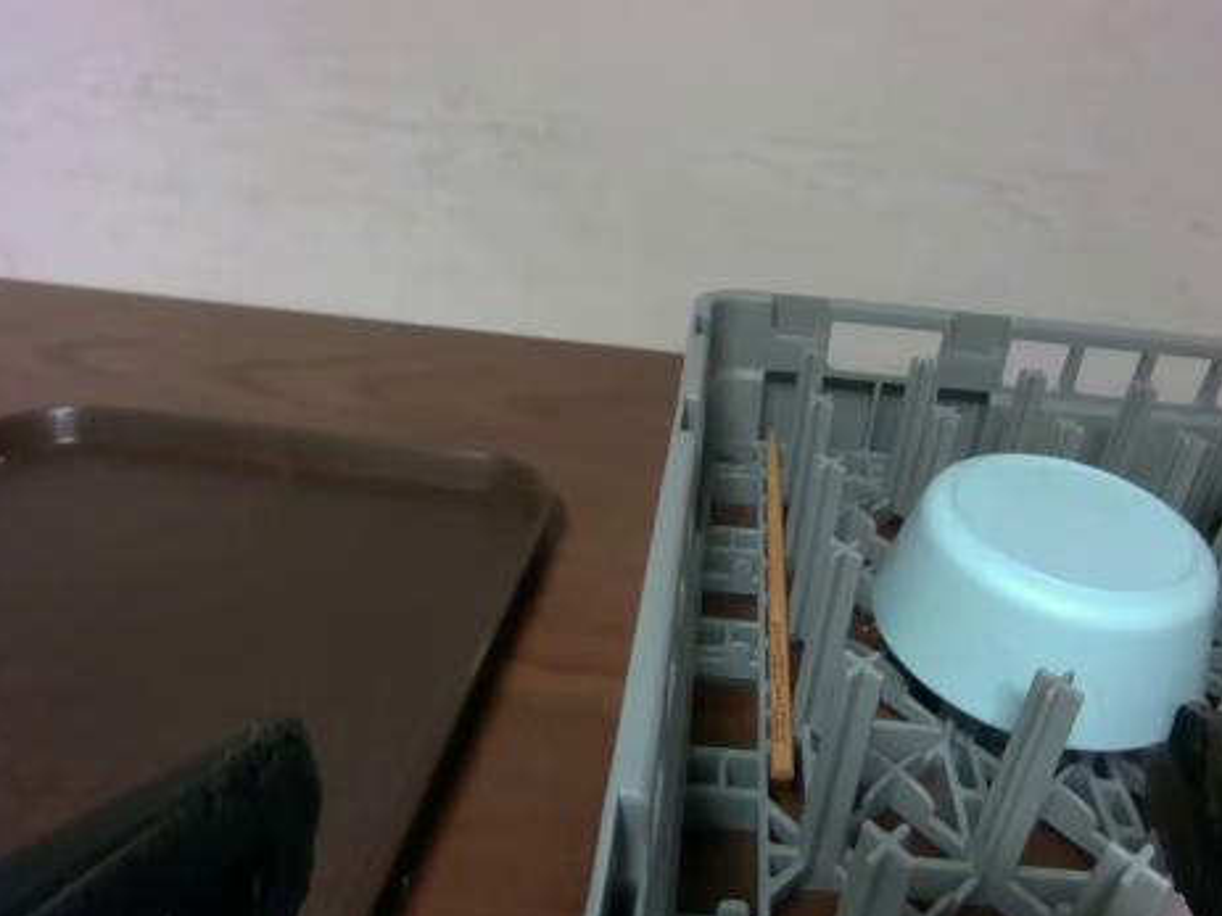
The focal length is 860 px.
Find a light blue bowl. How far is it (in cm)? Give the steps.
Pixel: (1049, 571)
Edges: (890, 556), (1206, 640)
Apparent span = √((1206 - 890)² + (640 - 556)²) = 327 px
True span ≈ 10.0 cm
Depth = focal length · true span / apparent span = 860 · 10.0 / 327 = 26.3 cm
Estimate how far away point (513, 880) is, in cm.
25.9
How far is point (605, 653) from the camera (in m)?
0.35
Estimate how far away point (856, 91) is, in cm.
52.9
